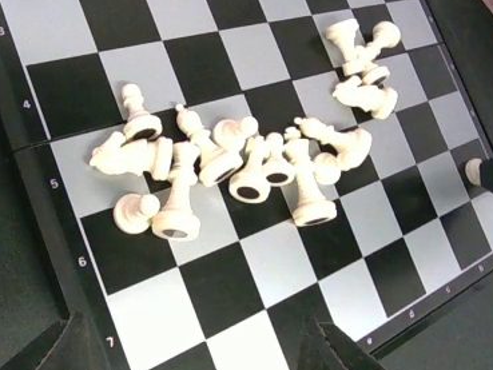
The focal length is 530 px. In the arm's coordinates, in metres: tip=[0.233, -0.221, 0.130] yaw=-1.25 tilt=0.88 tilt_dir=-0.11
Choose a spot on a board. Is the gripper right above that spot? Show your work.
Board: pixel (195, 319)
Going straight down, the gripper lands at: (63, 346)
Offset right in the picture ≈ 0.053 m
Offset up in the picture ≈ 0.011 m
Picture right, in the arm's axes = (cos(yaw), sin(yaw)) = (cos(-1.25), sin(-1.25)) = (0.315, -0.949)
Picture up, in the arm's axes = (-sin(yaw), cos(yaw)) = (0.949, 0.315)
Move = offset right × picture right + offset up × picture up = 0.053 × (0.315, -0.949) + 0.011 × (0.949, 0.315) = (0.027, -0.047) m
New position = tip + move = (0.233, -0.221) + (0.027, -0.047) = (0.260, -0.268) m
Distance to move = √(0.027² + (-0.047)²) = 0.054 m
Lined up (within 0.02 m)? 0.054 ≥ 0.02, so no
